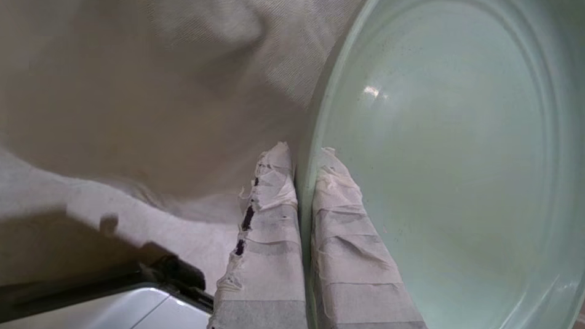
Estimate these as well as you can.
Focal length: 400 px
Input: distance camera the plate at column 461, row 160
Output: ~18.8 cm
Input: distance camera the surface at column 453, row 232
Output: ~19.1 cm
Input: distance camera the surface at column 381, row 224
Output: ~17.2 cm
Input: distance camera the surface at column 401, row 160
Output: ~17.4 cm
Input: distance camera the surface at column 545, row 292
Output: ~20.4 cm
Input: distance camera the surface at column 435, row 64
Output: ~17.3 cm
